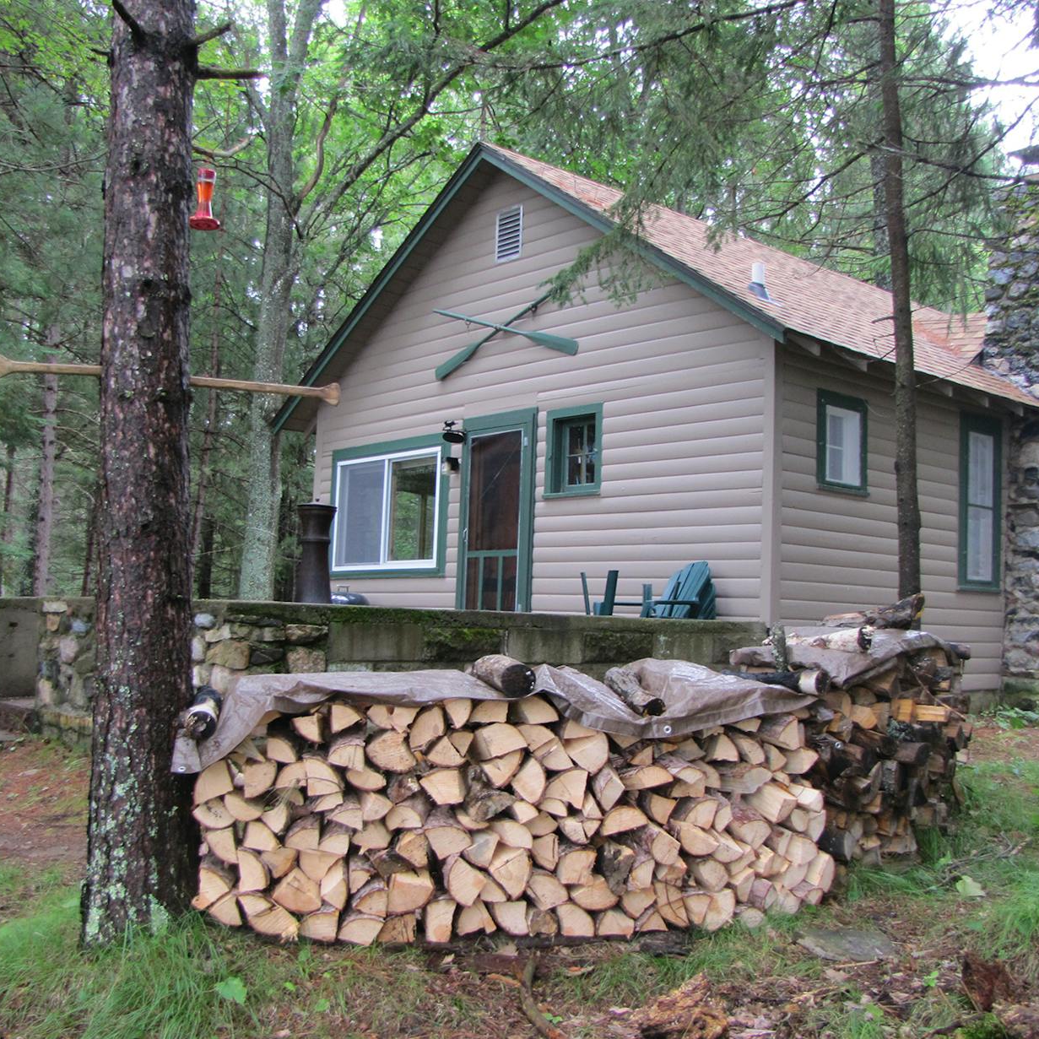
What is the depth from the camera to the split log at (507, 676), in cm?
352.5
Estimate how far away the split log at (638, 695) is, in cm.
394.7
